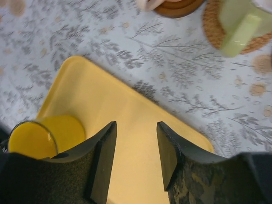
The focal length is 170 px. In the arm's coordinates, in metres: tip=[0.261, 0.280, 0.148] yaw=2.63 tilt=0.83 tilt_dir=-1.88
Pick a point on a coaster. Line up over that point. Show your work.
Coaster: at (212, 26)
Going straight down, the gripper lands at: (155, 109)
Error right in the picture ~ 0.088 m
Error up in the picture ~ 0.130 m
Picture right, in the arm's axes = (cos(yaw), sin(yaw)) = (cos(2.63), sin(2.63)) = (-0.872, 0.490)
Picture up, in the arm's axes = (-sin(yaw), cos(yaw)) = (-0.490, -0.872)
Move = error right * picture right + error up * picture up = 0.088 * (-0.872, 0.490) + 0.130 * (-0.490, -0.872) = (-0.140, -0.070) m
Target = tip + move = (0.261, 0.280) + (-0.140, -0.070) = (0.121, 0.210) m
Distance to move = sqrt((-0.140)**2 + (-0.070)**2) = 0.157 m
Lined up to begin with (within 0.02 m)? 0.157 >= 0.02, so no
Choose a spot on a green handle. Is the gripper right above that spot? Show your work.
Green handle: at (240, 26)
Going straight down, the gripper lands at: (155, 109)
Error right in the picture ~ 0.092 m
Error up in the picture ~ 0.091 m
Picture right, in the arm's axes = (cos(yaw), sin(yaw)) = (cos(2.63), sin(2.63)) = (-0.872, 0.490)
Picture up, in the arm's axes = (-sin(yaw), cos(yaw)) = (-0.490, -0.872)
Move = error right * picture right + error up * picture up = 0.092 * (-0.872, 0.490) + 0.091 * (-0.490, -0.872) = (-0.125, -0.034) m
Target = tip + move = (0.261, 0.280) + (-0.125, -0.034) = (0.136, 0.246) m
Distance to move = sqrt((-0.125)**2 + (-0.034)**2) = 0.130 m
Lined up (within 0.02 m)? 0.130 >= 0.02, so no
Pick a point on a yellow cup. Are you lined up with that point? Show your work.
Yellow cup: at (40, 138)
Going straight down, the gripper lands at: (155, 109)
Error right in the picture ~ -0.190 m
Error up in the picture ~ -0.048 m
Picture right, in the arm's axes = (cos(yaw), sin(yaw)) = (cos(2.63), sin(2.63)) = (-0.872, 0.490)
Picture up, in the arm's axes = (-sin(yaw), cos(yaw)) = (-0.490, -0.872)
Move = error right * picture right + error up * picture up = -0.190 * (-0.872, 0.490) + (-0.048) * (-0.490, -0.872) = (0.189, -0.051) m
Target = tip + move = (0.261, 0.280) + (0.189, -0.051) = (0.450, 0.229) m
Distance to move = sqrt(0.189**2 + (-0.051)**2) = 0.196 m
Lined up (within 0.02 m)? 0.196 >= 0.02, so no
